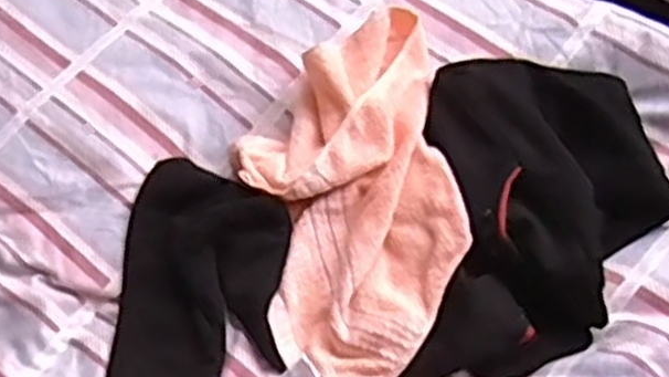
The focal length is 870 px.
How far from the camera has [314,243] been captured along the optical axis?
873mm

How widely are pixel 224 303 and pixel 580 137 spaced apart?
0.395 meters

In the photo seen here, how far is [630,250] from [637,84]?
0.596 feet

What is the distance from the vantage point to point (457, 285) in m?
0.818

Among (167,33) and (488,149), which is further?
(167,33)

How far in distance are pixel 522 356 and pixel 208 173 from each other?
36.3cm

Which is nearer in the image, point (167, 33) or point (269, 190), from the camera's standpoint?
point (269, 190)

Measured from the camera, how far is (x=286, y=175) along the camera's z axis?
0.875 metres

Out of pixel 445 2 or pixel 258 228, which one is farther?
pixel 445 2

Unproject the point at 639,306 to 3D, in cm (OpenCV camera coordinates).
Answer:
(29.4, 11.4, 85.6)

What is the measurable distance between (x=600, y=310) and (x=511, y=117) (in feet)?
0.669

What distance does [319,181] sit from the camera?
866mm

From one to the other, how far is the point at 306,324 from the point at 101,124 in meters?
0.306

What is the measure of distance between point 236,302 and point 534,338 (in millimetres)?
283

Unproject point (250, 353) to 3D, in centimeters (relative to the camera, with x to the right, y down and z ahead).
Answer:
(-8.1, 15.8, 83.3)

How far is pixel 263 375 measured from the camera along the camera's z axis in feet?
2.702

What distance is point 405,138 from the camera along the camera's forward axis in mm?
884

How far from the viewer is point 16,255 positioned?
86.9cm

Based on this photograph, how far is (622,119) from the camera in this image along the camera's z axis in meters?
0.906

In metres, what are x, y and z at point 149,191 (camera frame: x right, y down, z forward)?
(-0.189, 0.003, 0.887)

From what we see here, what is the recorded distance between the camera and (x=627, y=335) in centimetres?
82.7
